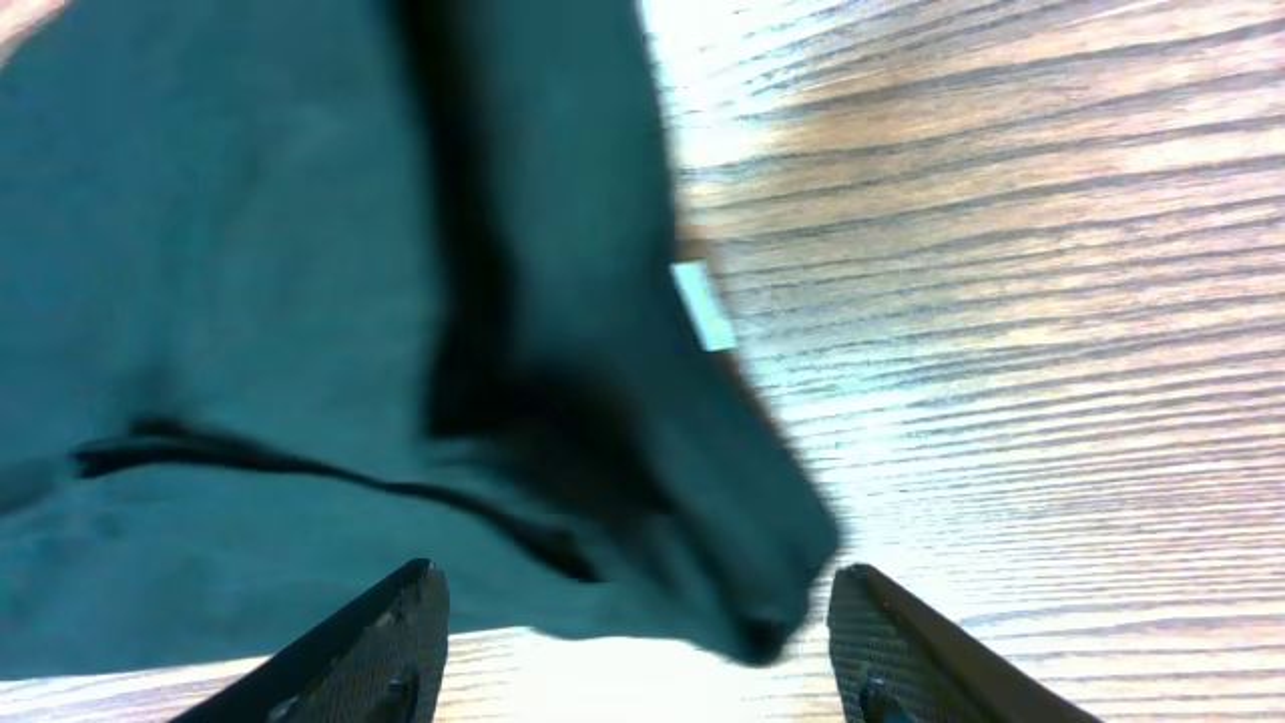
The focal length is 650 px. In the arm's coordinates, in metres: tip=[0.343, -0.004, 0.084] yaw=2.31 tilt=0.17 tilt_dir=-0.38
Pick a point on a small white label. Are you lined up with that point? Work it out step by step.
Small white label: pixel (701, 306)
Where the gripper would land: (689, 334)
Gap right in the image ≈ 0.002 m
Gap up in the image ≈ 0.006 m
Image right, in the arm's axes = (cos(yaw), sin(yaw)) = (cos(2.31), sin(2.31)) = (-0.674, 0.739)
Image up, in the arm's axes = (-sin(yaw), cos(yaw)) = (-0.739, -0.674)
Move = gap right × image right + gap up × image up = 0.002 × (-0.674, 0.739) + 0.006 × (-0.739, -0.674) = (-0.006, -0.003) m
New position = tip + move = (0.343, -0.004) + (-0.006, -0.003) = (0.337, -0.007) m
Distance to move = √((-0.006)² + (-0.003)²) = 0.007 m
Lined up (within 0.02 m)? 0.007 < 0.02, so yes
